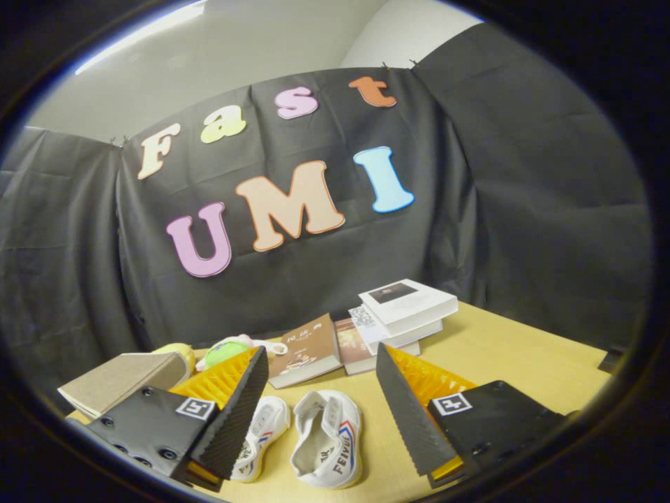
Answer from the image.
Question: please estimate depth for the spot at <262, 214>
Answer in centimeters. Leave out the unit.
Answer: 86.4

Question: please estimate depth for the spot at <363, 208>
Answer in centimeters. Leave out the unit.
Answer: 88.2

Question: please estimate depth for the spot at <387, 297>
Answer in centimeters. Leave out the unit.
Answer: 60.7

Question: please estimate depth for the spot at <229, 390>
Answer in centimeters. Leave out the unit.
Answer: 7.7

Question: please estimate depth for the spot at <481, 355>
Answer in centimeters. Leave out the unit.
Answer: 34.8

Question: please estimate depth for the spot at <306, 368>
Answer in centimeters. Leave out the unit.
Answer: 40.5

